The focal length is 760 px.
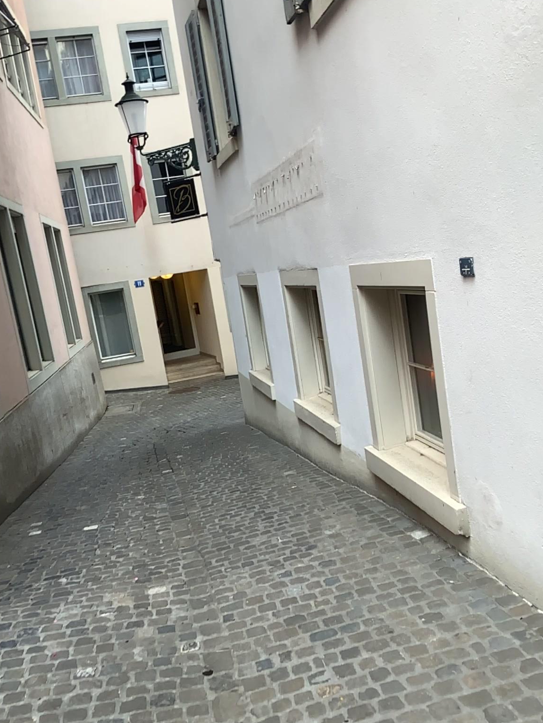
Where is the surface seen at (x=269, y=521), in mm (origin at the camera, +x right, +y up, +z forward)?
(-10, -1050, 4940)

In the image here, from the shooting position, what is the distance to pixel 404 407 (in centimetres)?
456

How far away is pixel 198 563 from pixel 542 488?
2188mm

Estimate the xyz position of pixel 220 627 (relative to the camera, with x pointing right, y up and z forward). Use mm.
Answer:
(-230, -1195, 3364)

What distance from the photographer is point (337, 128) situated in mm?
4311

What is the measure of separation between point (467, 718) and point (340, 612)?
0.98m

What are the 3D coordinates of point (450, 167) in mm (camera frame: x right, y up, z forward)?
(712, 772, 3034)

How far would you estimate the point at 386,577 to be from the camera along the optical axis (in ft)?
11.7

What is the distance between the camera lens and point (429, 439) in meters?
4.29

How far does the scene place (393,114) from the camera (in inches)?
137

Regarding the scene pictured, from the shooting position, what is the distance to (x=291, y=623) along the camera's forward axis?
3.27m

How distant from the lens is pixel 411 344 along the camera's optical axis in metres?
4.43

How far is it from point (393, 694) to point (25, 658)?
1664mm

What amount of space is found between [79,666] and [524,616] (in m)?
1.84

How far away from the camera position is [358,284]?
189 inches

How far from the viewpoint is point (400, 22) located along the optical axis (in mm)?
3224

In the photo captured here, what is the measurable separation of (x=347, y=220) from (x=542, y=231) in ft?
6.82
